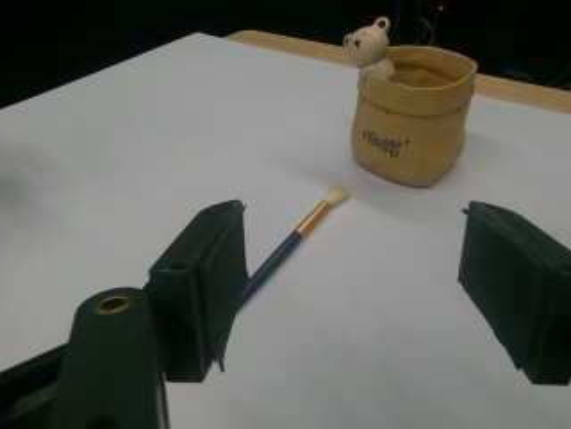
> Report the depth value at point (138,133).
Close to 40 cm.
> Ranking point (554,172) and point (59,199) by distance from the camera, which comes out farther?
The more distant is point (59,199).
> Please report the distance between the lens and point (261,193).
I'd estimate 30 cm.
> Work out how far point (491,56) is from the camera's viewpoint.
Around 154 cm.
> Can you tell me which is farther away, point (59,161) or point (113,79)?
It's point (113,79).
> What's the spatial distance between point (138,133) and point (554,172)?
Approximately 37 cm.
